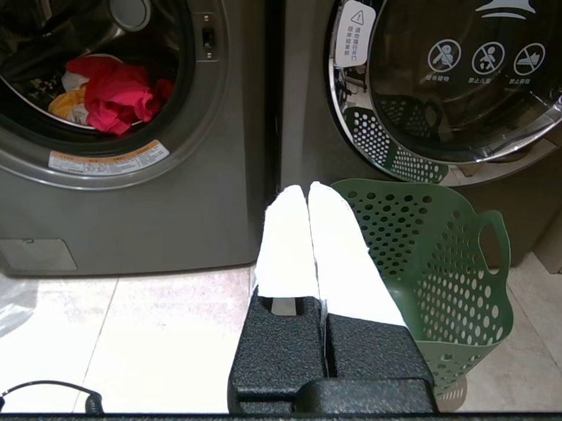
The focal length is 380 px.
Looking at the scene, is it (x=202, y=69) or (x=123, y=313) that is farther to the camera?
(x=123, y=313)

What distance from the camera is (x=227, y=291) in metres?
0.937

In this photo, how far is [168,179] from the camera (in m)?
0.776

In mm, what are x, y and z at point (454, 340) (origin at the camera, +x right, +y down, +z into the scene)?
(329, 246, 721)

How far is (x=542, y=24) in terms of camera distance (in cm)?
60.5

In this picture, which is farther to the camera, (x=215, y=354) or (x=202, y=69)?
(x=215, y=354)

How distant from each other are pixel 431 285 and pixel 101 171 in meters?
0.735

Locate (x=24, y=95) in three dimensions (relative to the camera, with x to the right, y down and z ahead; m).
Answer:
(-0.526, -0.236, 0.767)

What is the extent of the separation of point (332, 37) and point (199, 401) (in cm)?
70.1

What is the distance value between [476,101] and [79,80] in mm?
829

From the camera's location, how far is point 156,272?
3.125 ft

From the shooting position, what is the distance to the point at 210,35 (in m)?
0.627

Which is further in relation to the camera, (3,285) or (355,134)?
(3,285)

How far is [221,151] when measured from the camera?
0.753m

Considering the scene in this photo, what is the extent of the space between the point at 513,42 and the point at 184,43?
0.539 meters

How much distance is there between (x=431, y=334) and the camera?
2.671 ft

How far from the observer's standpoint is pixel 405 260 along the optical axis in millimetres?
903

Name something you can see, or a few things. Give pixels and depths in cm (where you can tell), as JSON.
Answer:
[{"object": "basket", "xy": [437, 274], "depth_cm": 82.7}, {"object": "black cable", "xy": [50, 382]}]
